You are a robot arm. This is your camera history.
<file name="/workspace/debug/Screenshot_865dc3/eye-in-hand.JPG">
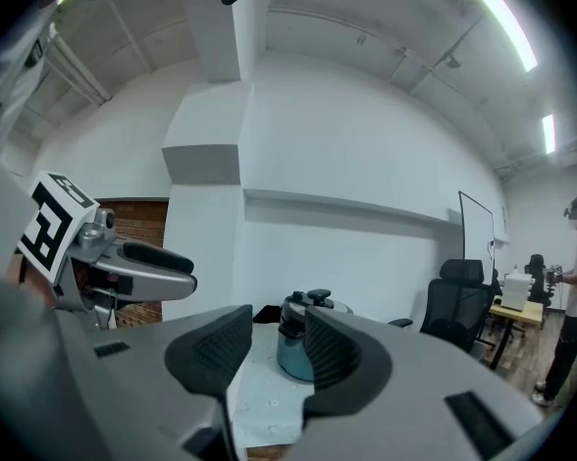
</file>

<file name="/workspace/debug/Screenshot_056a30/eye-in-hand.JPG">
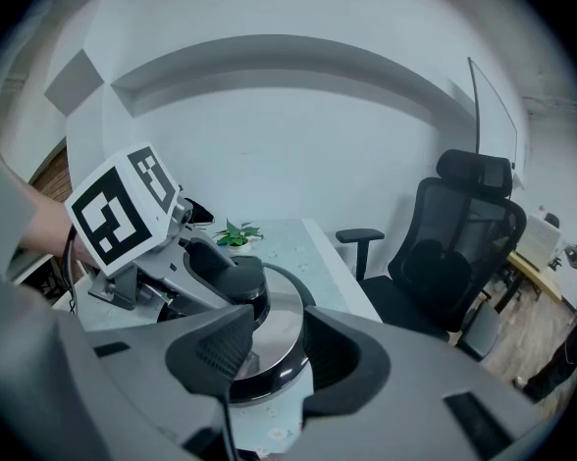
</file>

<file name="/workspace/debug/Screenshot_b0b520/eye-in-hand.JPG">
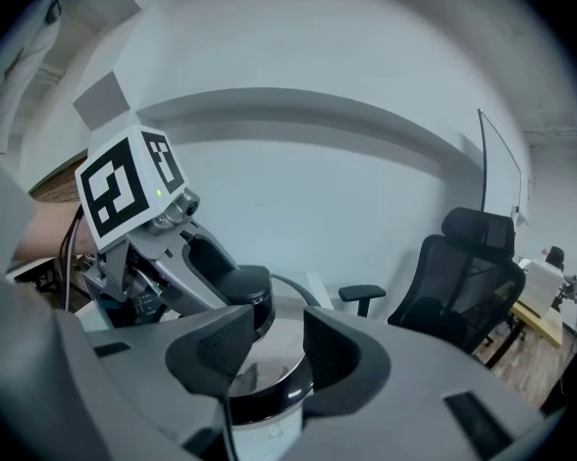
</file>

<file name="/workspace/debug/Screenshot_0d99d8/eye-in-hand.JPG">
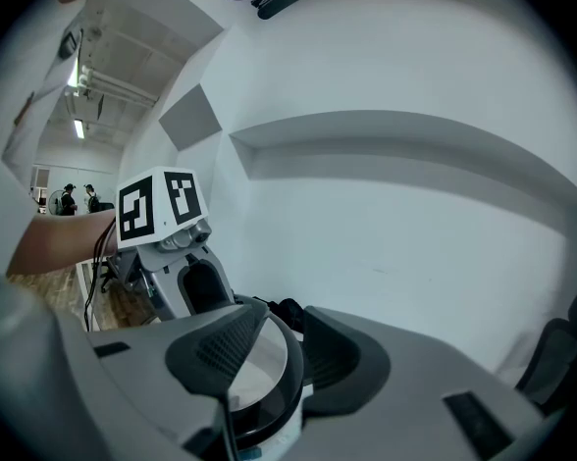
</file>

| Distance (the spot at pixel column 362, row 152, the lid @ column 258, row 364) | 0.603 meters |
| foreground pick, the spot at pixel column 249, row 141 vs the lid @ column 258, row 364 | the lid @ column 258, row 364 |
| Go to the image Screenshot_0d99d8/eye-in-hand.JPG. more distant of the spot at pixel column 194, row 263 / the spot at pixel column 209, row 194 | the spot at pixel column 209, row 194 |
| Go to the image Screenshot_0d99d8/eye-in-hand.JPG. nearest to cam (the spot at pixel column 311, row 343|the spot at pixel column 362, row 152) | the spot at pixel column 311, row 343 |
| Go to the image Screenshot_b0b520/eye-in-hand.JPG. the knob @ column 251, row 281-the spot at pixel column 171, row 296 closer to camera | the spot at pixel column 171, row 296 |
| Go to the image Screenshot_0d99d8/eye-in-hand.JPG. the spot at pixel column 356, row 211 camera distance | 0.464 meters |
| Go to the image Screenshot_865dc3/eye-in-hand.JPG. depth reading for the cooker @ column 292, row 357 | 0.355 meters |
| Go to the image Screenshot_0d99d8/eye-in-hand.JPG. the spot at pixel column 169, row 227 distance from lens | 0.108 meters |
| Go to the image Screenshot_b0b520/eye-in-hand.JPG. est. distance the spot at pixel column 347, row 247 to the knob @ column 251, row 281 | 0.654 meters |
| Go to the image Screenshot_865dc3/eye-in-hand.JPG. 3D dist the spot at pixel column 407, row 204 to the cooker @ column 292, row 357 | 1.110 meters |
